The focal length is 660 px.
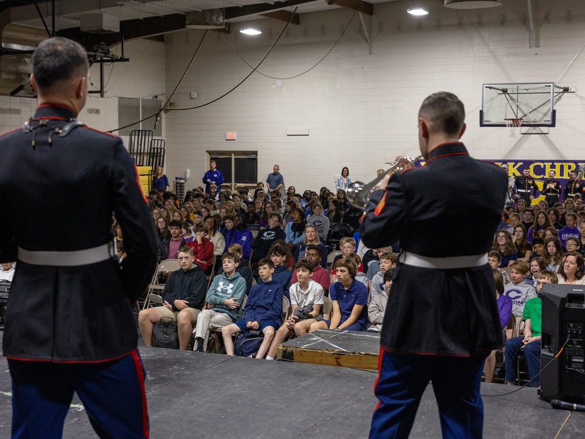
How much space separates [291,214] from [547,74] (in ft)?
25.0

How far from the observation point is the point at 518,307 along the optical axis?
230 inches

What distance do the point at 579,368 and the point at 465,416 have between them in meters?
1.99

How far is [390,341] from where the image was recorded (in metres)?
2.15

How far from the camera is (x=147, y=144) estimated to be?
18.1 m

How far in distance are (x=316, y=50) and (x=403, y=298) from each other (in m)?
15.4

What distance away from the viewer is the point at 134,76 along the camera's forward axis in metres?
17.7

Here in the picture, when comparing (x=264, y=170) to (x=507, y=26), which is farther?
(x=264, y=170)

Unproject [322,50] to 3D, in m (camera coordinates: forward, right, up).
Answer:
(16.78, 0.76, 4.30)

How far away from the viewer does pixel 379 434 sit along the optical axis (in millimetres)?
2143

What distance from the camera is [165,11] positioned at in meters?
14.2

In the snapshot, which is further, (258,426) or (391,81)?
(391,81)

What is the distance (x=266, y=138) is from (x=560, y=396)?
47.8 feet

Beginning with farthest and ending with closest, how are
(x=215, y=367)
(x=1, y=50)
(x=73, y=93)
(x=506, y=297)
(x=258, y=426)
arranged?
1. (x=1, y=50)
2. (x=506, y=297)
3. (x=215, y=367)
4. (x=258, y=426)
5. (x=73, y=93)

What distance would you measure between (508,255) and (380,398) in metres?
5.96

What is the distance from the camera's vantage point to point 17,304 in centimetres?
183

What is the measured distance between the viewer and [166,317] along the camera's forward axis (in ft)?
20.7

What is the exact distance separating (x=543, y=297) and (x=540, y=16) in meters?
11.9

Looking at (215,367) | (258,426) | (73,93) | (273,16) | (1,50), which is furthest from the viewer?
(273,16)

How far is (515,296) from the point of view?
5.93 meters

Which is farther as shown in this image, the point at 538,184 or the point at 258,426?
the point at 538,184

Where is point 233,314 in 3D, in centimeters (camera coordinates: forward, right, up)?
(619, -55, -89)

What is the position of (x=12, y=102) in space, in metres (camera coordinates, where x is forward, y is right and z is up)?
(14.41, -6.14, 2.56)
